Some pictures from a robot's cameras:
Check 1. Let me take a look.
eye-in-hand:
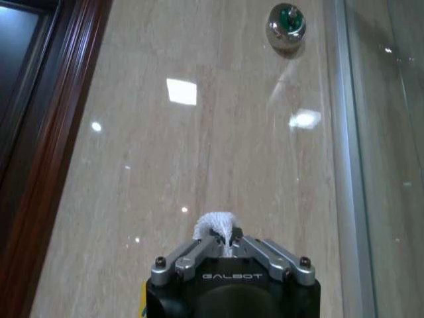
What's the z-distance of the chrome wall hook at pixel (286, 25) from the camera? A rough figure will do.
47 centimeters
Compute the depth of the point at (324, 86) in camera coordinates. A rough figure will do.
49 centimeters
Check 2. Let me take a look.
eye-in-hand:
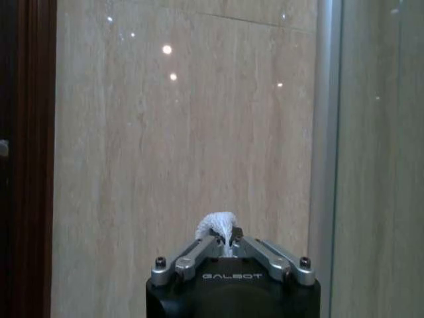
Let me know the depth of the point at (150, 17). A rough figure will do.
41 centimeters
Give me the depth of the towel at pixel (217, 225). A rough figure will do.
20 centimeters
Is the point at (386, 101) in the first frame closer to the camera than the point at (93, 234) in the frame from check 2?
nope
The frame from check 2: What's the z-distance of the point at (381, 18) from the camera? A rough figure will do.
42 centimeters
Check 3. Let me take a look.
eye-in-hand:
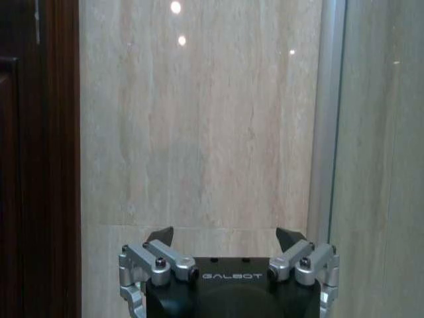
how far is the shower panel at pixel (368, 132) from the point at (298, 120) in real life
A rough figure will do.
17 centimeters
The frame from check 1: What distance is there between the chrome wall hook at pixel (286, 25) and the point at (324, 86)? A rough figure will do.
13 centimeters
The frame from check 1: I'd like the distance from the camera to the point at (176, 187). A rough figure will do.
39 centimeters
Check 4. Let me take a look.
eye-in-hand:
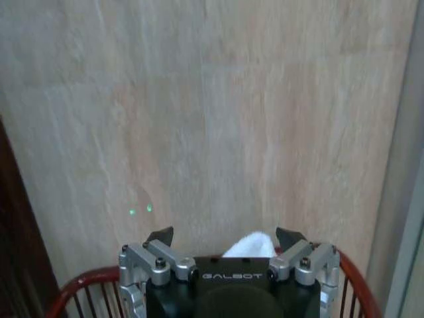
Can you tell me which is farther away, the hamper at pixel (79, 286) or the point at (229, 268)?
the hamper at pixel (79, 286)
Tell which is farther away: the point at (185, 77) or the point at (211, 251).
the point at (211, 251)
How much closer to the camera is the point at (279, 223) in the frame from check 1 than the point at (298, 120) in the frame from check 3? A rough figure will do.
7 centimeters
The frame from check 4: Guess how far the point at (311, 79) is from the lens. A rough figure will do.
26 centimeters
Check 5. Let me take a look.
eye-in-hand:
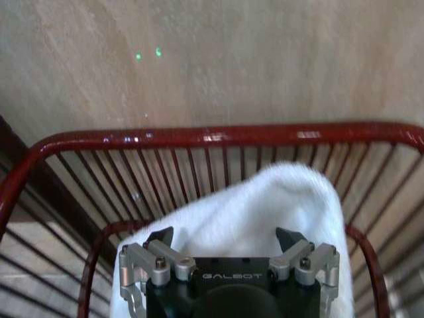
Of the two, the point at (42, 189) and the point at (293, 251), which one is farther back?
the point at (42, 189)
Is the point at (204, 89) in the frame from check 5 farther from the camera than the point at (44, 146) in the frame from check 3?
nope
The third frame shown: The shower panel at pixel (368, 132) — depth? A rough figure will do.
49 centimeters
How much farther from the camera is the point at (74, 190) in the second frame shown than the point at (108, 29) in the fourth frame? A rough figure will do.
16 centimeters
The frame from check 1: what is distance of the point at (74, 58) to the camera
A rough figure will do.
41 centimeters
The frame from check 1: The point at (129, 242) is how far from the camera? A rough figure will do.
36 centimeters
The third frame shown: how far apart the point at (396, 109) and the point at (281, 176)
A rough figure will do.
30 centimeters
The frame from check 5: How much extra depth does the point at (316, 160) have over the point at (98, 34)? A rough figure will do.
5 centimeters
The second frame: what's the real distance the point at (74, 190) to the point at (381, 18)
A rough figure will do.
63 centimeters
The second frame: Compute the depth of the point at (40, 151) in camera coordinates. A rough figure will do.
37 centimeters
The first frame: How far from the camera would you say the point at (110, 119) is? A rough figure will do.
40 centimeters
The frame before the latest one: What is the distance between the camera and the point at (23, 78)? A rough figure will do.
25 centimeters
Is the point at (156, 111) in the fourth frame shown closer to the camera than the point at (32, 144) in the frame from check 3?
yep
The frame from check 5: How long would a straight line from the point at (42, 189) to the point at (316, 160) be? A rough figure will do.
32 centimeters
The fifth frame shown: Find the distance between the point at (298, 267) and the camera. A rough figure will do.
12 centimeters
